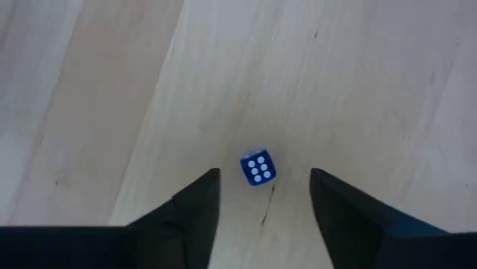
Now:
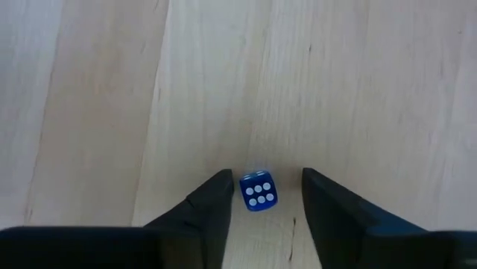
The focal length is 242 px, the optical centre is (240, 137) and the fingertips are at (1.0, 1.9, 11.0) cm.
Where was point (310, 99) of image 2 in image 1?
[307, 81]
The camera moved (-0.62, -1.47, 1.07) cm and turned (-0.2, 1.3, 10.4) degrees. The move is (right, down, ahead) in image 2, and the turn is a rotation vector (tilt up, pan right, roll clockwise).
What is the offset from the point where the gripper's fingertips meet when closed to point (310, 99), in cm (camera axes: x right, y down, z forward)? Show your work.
Same point in image 1: (307, 81)
Lens distortion: small
Corrected for the turn = (307, 81) rotated by (0.2, -1.3, -10.4) degrees = (290, 70)
Shift in y = 70 - 99 = -29 px
Pixels from centre = 70 - 137 = -67 px
Depth = (focal length × move down - pixels from centre × move ahead) / shift = (242 × (-1.47) - (-67) × 1.07) / (-29) = (-355.74 - (-71.69)) / (-29) = -284.05 / (-29) = 9.8 cm
Right of the camera = (x - centre x) × depth / focal length = (310 - 240) × 9.8 / 242 = 2.8 cm
Down from the camera = (y - centre y) × depth / focal length = (99 - 137) × 9.8 / 242 = -1.5 cm
Offset = (right, down, depth) - fingertips = (2.8, -1.5, 9.8) - (1.0, 1.9, 11.0) = (1.8, -3.4, -1.2) cm
Between the fingers? no
